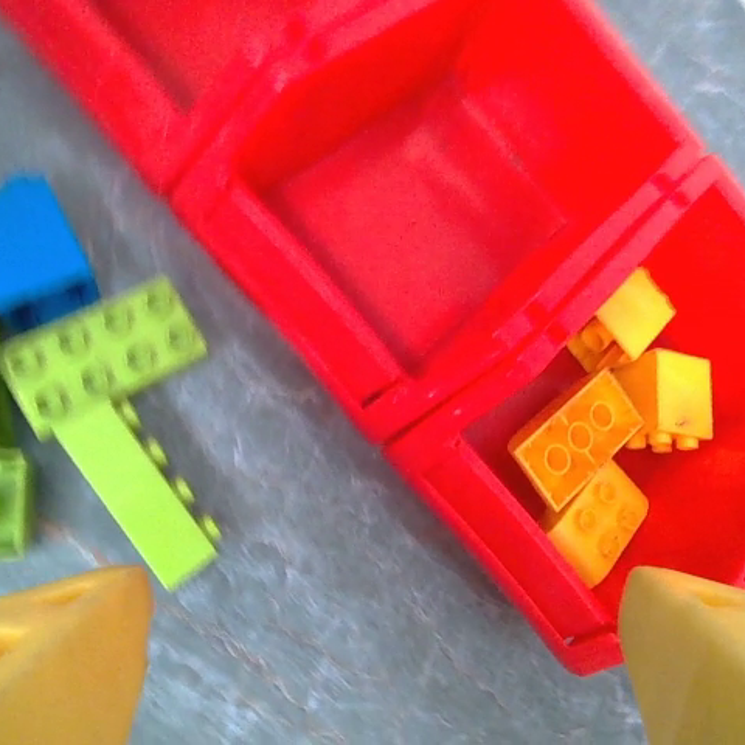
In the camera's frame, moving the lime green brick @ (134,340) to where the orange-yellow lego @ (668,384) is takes 21.9 cm to the right, 1.7 cm down and 5.9 cm forward.
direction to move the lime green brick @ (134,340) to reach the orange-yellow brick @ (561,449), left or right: right
